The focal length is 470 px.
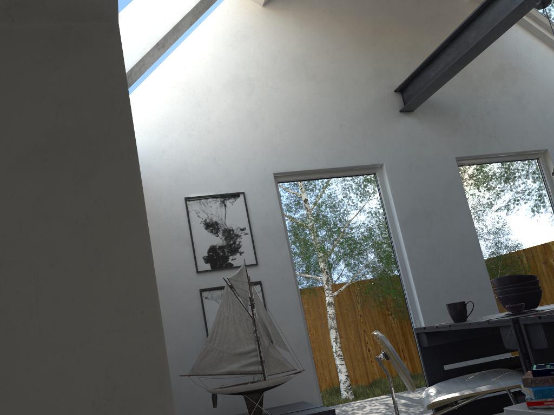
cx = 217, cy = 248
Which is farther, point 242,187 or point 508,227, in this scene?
point 508,227

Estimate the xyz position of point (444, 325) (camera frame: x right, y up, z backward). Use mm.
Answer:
(1234, -427, -2594)

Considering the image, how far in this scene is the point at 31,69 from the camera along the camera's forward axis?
5.52ft

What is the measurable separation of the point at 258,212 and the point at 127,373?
233 centimetres

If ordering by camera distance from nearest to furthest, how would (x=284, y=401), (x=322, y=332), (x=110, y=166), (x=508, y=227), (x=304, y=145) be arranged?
(x=110, y=166) → (x=284, y=401) → (x=322, y=332) → (x=304, y=145) → (x=508, y=227)

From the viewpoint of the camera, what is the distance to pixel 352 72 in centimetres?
411

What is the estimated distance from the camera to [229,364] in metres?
2.91

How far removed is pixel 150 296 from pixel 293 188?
252 cm

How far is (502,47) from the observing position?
4495 mm

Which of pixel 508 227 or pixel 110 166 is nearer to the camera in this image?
pixel 110 166

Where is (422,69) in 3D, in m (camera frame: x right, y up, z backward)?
(1.67, 1.44, -3.84)

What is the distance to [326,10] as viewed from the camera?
13.8 ft

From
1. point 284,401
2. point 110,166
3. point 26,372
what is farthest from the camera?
point 284,401

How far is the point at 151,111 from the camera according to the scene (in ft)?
12.1

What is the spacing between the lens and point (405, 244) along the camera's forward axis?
12.6 ft

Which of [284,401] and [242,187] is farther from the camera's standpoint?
[242,187]

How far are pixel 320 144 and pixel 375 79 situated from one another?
2.83 feet

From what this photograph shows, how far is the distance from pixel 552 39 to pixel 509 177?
1531mm

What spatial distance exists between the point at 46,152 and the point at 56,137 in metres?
0.07

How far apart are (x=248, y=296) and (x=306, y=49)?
2352 millimetres

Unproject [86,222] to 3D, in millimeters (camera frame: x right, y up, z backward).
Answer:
(-445, 84, -1597)

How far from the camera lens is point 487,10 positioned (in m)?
3.16

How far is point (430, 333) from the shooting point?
9.17 ft
